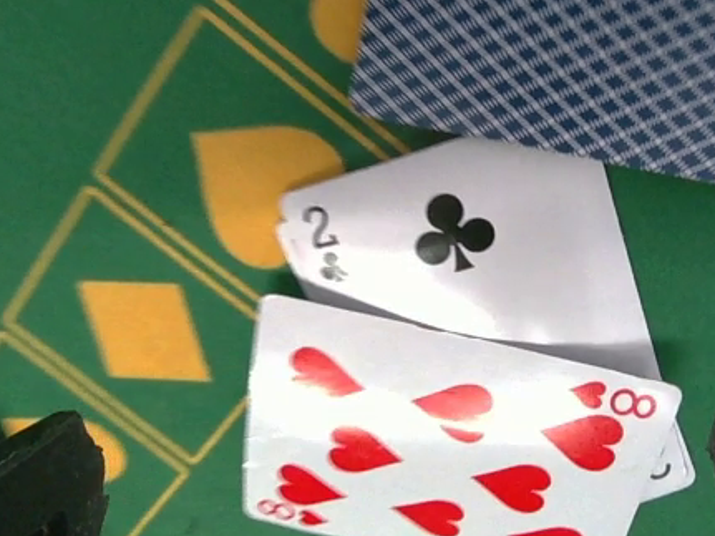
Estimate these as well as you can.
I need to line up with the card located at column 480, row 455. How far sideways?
right 1.6 cm
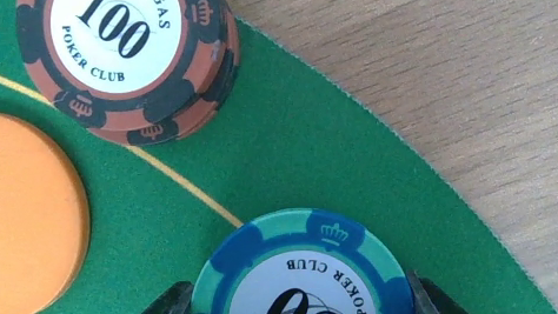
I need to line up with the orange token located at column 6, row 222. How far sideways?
left 6.5 cm
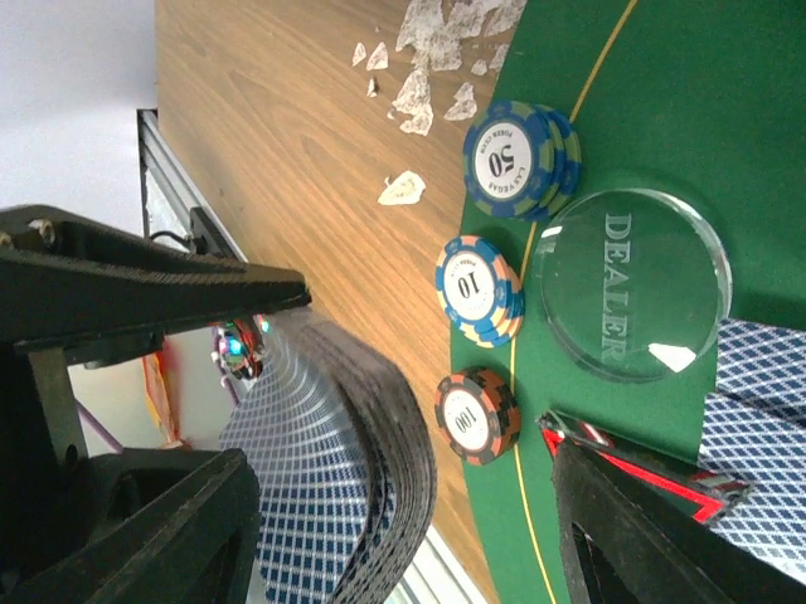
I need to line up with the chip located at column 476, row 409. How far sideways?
right 2.9 cm
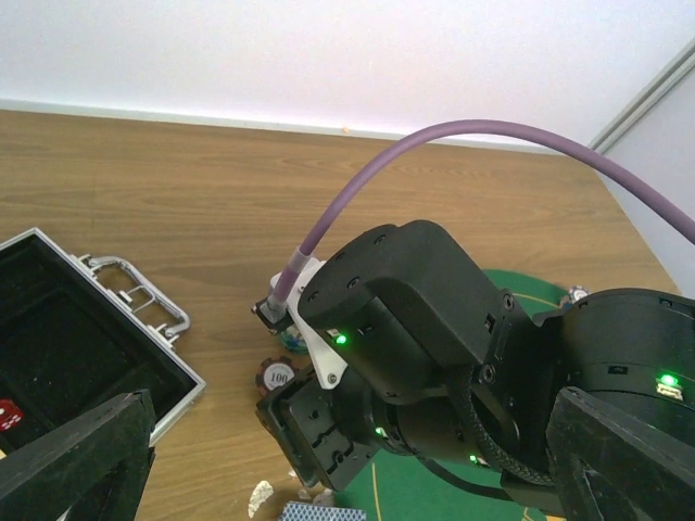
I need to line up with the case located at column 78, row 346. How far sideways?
left 21.5 cm
